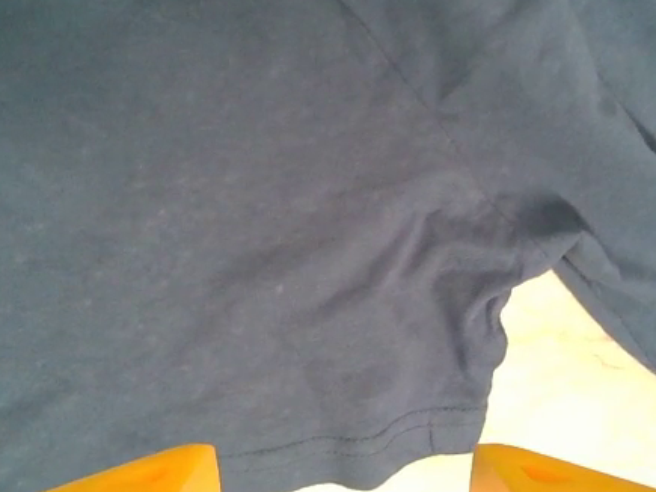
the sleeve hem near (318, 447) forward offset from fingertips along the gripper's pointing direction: 92 millimetres.
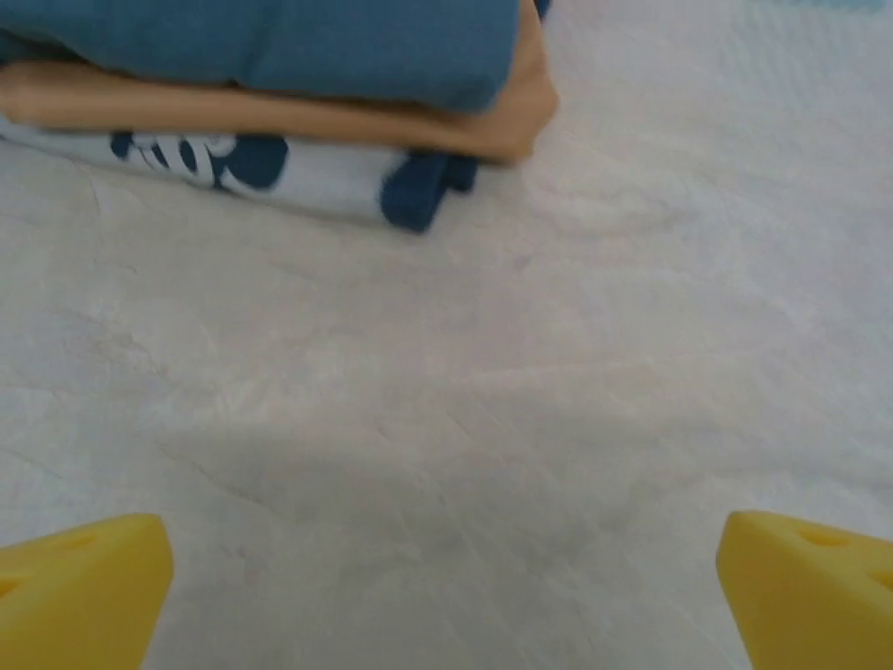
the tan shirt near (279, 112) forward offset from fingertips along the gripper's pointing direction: 157 millimetres.
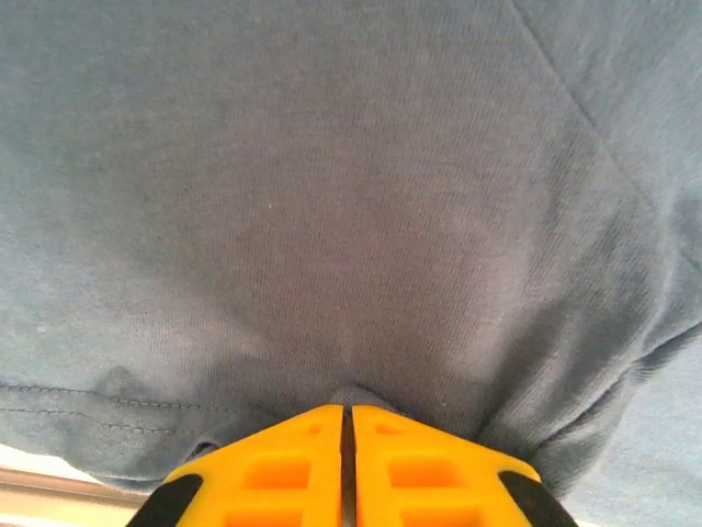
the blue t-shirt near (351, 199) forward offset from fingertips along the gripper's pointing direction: 17 millimetres.
